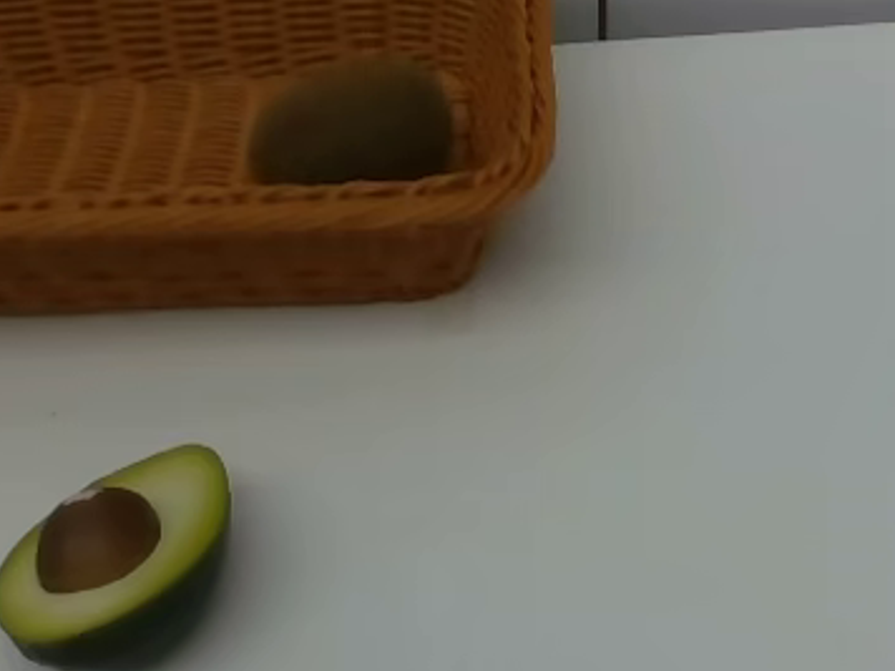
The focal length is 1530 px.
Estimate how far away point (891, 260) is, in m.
0.561
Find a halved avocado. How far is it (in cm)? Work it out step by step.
Position in the image: (109, 556)
Edges: (20, 651), (228, 485)
Apparent size = sqrt((228 - 20)^2 + (651 - 485)^2) = 266 px
Actual size: about 7.7 cm
Depth = focal length * actual size / apparent size = 1530 * 7.7 / 266 = 44.3 cm
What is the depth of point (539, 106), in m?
0.528
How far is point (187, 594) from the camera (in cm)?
44.1
